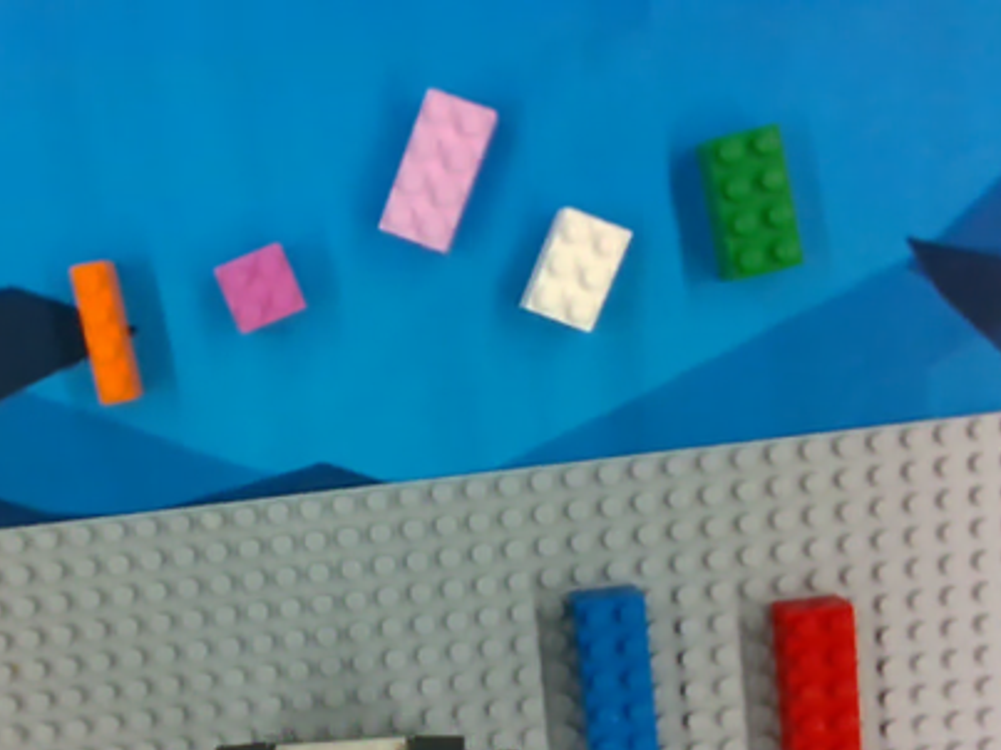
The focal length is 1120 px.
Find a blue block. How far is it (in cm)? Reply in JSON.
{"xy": [609, 609], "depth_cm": 26.3}
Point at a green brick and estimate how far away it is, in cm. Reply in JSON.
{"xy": [748, 197], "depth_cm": 25.3}
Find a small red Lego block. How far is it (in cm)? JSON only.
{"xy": [815, 622], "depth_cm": 26.4}
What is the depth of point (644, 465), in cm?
26.9
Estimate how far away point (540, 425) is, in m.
0.270
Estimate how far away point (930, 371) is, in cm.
26.8
